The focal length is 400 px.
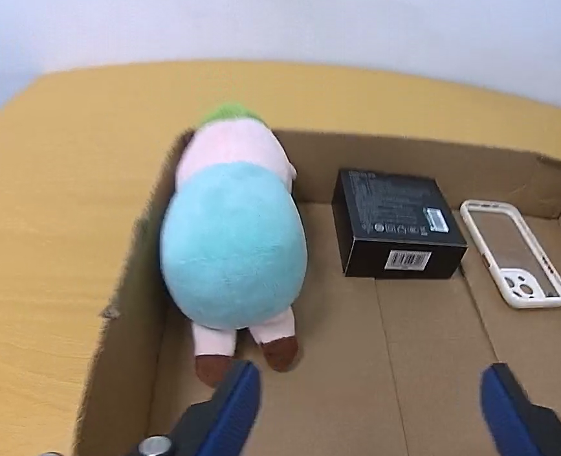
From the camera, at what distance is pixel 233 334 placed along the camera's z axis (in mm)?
246

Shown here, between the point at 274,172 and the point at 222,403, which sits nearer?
the point at 222,403

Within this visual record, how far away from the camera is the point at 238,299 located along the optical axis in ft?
0.711

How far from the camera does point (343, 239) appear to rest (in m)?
0.319

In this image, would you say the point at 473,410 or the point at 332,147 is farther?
the point at 332,147

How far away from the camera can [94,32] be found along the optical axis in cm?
67.5

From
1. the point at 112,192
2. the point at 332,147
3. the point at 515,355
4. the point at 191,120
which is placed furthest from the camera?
the point at 191,120

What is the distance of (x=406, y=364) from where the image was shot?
0.825ft

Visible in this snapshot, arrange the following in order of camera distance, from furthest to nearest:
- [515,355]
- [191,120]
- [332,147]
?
[191,120]
[332,147]
[515,355]

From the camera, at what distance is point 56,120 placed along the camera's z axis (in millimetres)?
532

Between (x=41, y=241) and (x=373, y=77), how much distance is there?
608 mm

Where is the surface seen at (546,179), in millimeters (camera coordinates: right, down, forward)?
(284, -58, 359)

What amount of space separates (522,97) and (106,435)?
0.929 metres

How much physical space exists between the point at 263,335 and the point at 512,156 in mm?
303

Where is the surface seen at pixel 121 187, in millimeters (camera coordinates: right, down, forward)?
(-171, -44, 400)

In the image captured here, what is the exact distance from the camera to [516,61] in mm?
695

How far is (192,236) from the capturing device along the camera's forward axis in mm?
211

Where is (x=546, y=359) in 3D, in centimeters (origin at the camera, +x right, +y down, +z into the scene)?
(20.5, 10.3, 24.7)

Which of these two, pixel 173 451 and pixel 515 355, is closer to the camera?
pixel 173 451

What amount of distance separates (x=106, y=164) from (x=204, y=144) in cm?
22.3

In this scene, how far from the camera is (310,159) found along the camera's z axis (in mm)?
355

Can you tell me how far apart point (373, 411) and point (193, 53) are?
713 mm

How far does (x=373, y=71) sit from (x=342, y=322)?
59.2 centimetres
